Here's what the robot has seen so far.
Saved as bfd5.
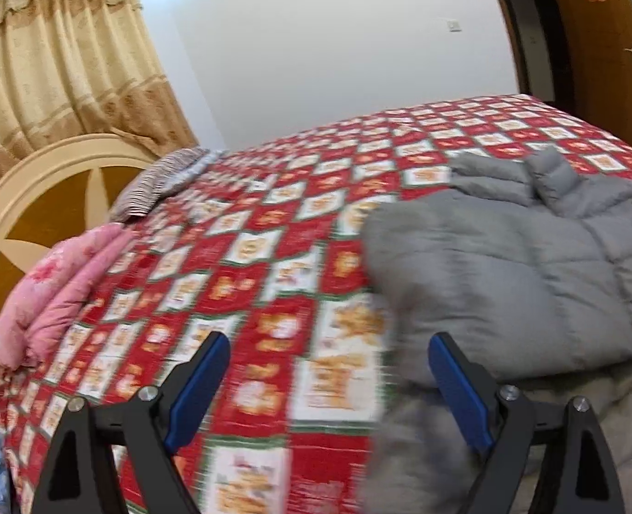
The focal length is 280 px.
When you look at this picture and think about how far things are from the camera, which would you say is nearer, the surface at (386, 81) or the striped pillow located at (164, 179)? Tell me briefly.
The nearer one is the striped pillow located at (164, 179).
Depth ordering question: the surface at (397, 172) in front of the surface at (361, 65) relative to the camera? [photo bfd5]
Yes.
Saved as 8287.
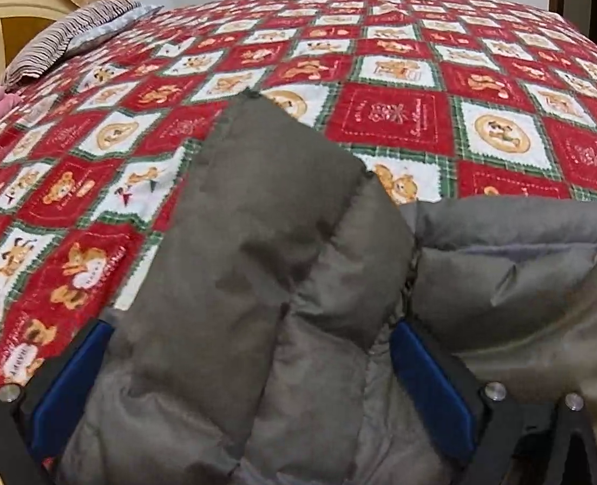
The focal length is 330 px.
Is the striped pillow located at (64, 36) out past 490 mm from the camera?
Yes.
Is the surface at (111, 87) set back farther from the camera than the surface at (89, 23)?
No.
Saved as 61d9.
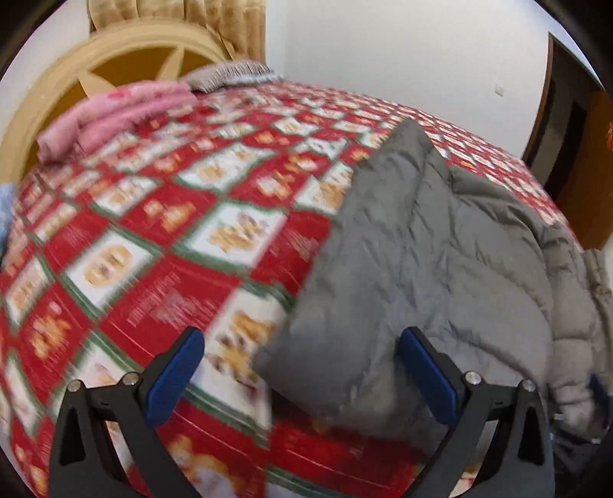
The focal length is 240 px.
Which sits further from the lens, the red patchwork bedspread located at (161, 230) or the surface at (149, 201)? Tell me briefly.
The surface at (149, 201) is further.
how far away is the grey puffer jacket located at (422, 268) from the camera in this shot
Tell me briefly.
Close to 139 mm.
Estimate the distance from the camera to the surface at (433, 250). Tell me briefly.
I'd estimate 151 mm.
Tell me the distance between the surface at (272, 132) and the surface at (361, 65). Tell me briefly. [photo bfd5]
Looks like 884 mm.
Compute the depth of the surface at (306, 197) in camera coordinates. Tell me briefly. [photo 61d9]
256 mm from the camera.
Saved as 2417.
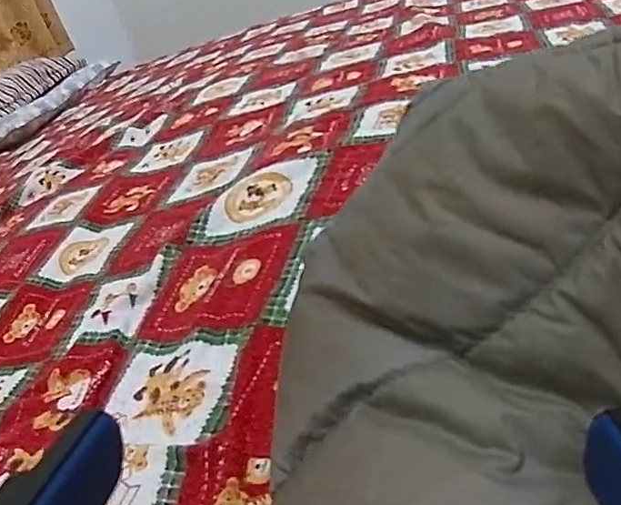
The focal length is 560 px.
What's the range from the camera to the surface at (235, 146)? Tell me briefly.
Depth: 575 mm.
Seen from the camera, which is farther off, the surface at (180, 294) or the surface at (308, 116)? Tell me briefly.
the surface at (308, 116)
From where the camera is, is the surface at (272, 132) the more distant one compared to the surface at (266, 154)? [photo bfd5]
Yes.
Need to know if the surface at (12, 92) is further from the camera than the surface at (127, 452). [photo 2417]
Yes.
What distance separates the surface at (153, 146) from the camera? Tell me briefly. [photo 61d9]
The surface at (153, 146) sits about 361 mm away.
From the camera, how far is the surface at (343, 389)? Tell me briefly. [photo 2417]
Around 136 mm.
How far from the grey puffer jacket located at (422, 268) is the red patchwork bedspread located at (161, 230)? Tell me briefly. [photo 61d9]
About 228 mm.
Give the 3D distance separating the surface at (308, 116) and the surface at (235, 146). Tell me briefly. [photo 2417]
Approximately 84 mm.
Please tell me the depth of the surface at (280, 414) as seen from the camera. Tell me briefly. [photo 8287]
It's roughly 72 mm from the lens.
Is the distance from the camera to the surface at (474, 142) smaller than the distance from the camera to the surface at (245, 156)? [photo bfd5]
Yes.
